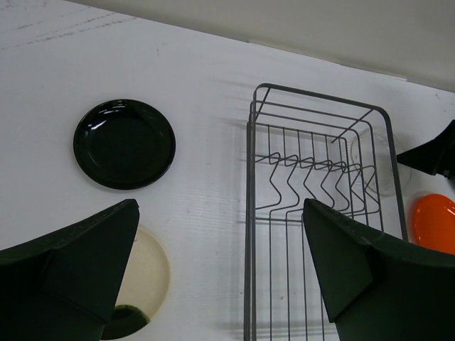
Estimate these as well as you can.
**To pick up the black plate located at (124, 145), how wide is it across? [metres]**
0.150

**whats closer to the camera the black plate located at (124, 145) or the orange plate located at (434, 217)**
black plate

